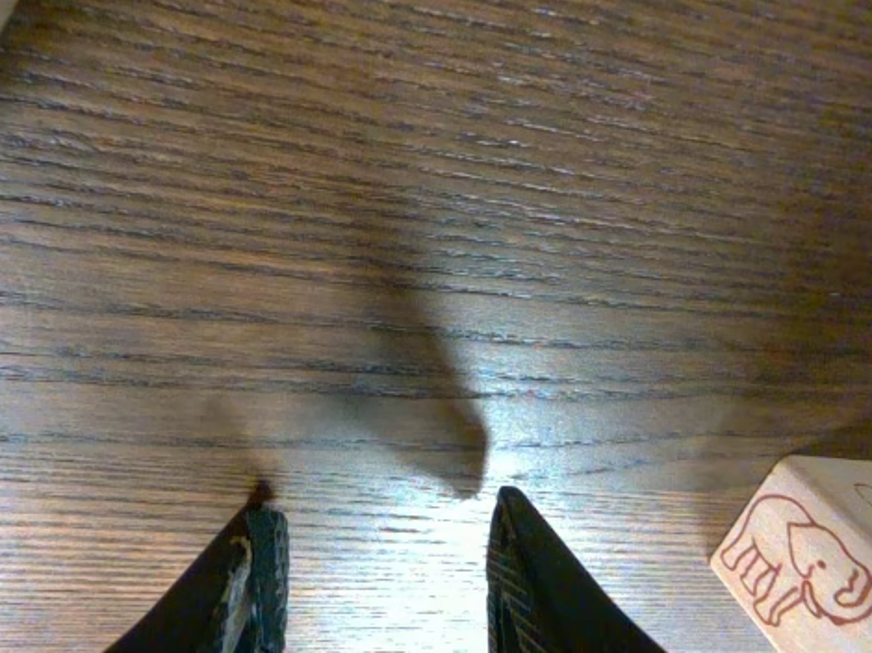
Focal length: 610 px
- After spinning the image a half circle, would the elephant drawing lie left or right of centre?
- Left.
- Rotate the picture 90 degrees anticlockwise: which edge, bottom or top, is the elephant-printed wooden cube at <835, 557> now closer to?
- Top.
- Would nudging the elephant-printed wooden cube at <835, 557> a little to the right in the camera's view make the gap between the elephant-printed wooden cube at <835, 557> and the gripper smaller or larger?
- Larger.
- Should the camera swing right or left to carry the elephant drawing away from the centre of the view?
- Left.
